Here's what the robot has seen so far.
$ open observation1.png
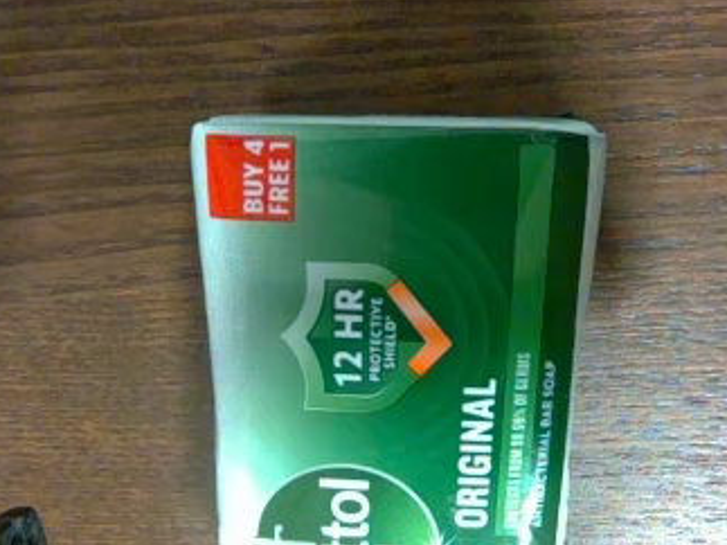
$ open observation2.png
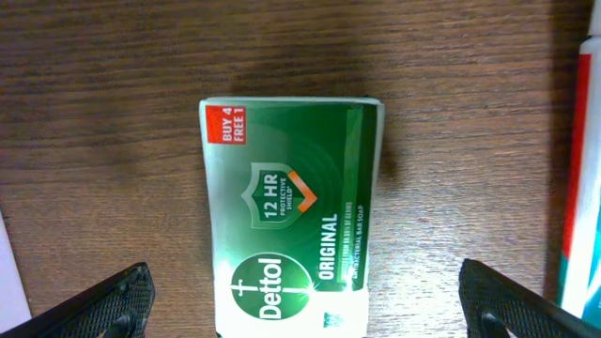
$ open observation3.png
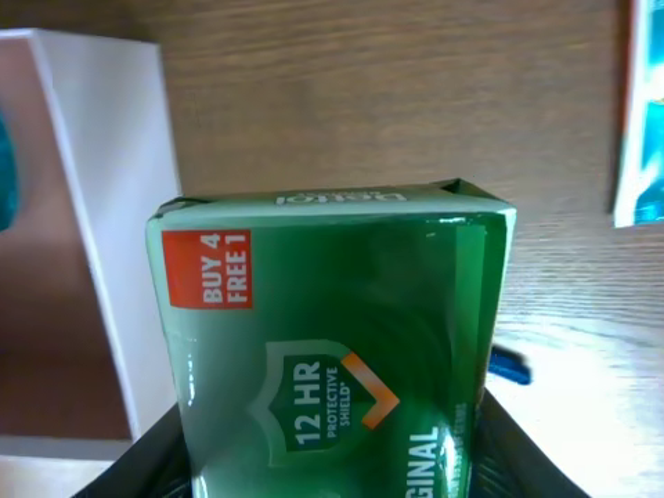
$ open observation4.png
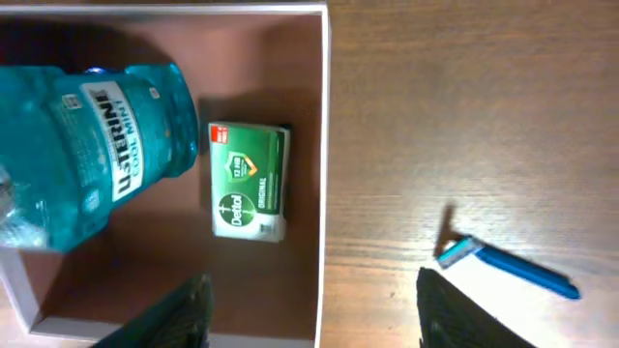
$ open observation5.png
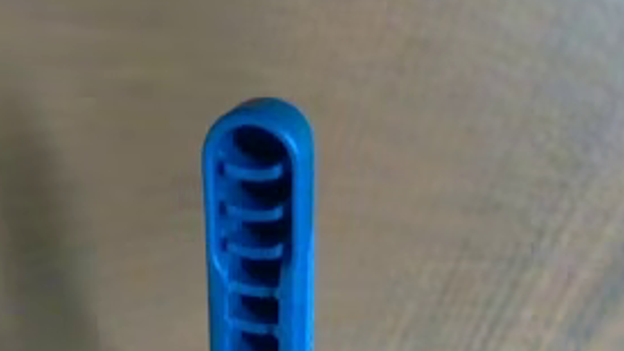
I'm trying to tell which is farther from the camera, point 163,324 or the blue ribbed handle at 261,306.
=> point 163,324
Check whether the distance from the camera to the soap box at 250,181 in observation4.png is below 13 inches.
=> Yes
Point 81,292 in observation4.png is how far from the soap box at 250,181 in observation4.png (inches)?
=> 6.3
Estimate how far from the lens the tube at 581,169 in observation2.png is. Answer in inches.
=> 4.1
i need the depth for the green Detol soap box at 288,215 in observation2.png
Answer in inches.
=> 3.8
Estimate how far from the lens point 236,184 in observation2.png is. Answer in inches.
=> 3.7
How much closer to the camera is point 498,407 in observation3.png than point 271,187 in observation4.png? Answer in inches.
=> 5.6
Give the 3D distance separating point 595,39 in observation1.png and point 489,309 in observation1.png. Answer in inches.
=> 2.0
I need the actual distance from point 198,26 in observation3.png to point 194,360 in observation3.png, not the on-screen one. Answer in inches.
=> 8.3
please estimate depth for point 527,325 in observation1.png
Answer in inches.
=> 3.9
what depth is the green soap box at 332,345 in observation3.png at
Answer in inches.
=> 2.6
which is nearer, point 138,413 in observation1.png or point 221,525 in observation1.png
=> point 221,525 in observation1.png
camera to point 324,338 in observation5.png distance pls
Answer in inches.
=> 6.1
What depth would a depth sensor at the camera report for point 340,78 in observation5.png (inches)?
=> 5.6
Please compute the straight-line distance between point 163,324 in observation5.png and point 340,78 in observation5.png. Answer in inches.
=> 2.5
